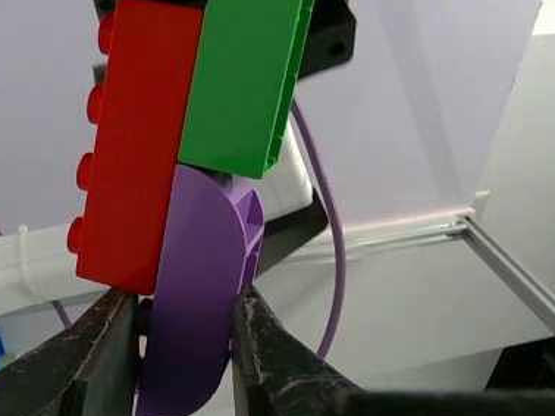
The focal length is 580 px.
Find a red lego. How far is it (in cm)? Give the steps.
Pixel: (147, 38)
Opposite edges: (104, 282), (154, 2)
Size in pixels = √((154 − 104)² + (282 − 2)²) = 284 px
Real size ≈ 6.2 cm
Depth = focal length × real size / size in pixels = 580 × 6.2 / 284 = 12.7 cm
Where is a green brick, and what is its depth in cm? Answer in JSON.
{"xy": [257, 13], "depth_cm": 11.5}
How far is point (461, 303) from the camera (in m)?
1.278
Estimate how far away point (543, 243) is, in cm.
121.7
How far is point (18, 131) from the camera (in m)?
0.734
